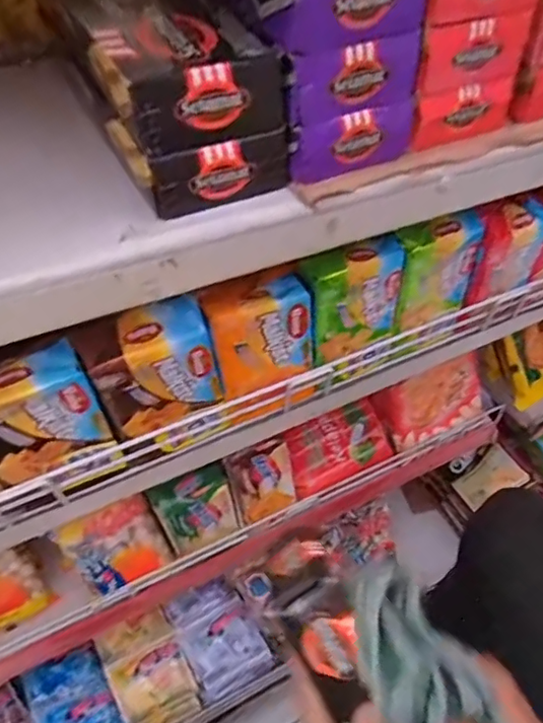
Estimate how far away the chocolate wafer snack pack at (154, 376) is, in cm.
41.7
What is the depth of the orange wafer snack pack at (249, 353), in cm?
45.0
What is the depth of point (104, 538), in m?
0.580
